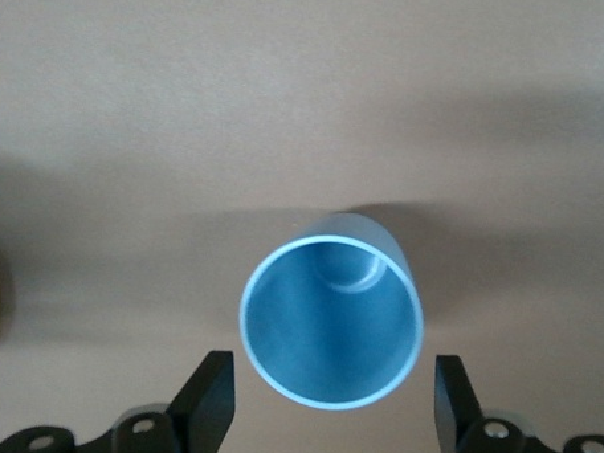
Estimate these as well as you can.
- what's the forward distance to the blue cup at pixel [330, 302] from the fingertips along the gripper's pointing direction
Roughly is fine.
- 15cm
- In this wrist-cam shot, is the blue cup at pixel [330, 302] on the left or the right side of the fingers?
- Left
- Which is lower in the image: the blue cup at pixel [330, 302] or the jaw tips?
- The jaw tips
